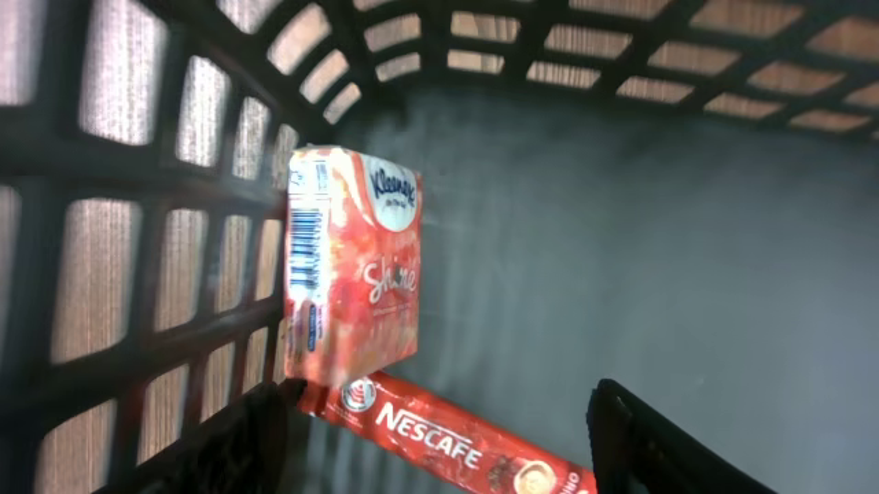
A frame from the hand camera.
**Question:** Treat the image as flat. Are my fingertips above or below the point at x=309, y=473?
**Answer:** above

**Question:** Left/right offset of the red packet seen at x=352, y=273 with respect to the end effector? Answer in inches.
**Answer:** left by 1.1

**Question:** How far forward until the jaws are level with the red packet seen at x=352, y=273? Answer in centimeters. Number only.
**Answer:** 5.0

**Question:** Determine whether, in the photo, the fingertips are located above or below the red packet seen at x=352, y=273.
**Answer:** below

